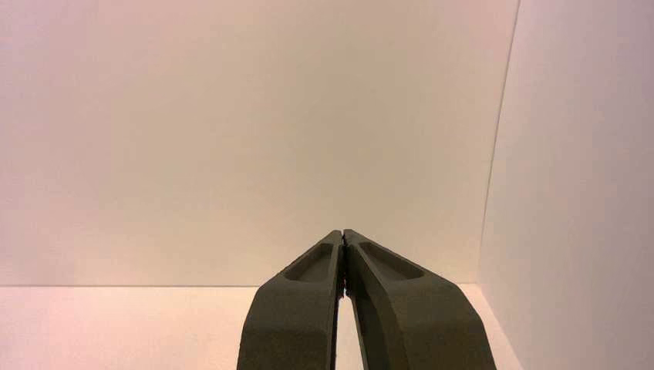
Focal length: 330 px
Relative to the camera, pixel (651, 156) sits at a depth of 29.0 cm.
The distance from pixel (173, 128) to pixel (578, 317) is 58.7 cm.
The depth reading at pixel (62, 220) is 57.3 cm.
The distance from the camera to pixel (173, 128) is 50.3 cm.
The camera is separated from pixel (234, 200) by 53.7 cm.
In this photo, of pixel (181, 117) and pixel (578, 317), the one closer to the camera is pixel (578, 317).
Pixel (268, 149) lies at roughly 50.5 cm from the camera.
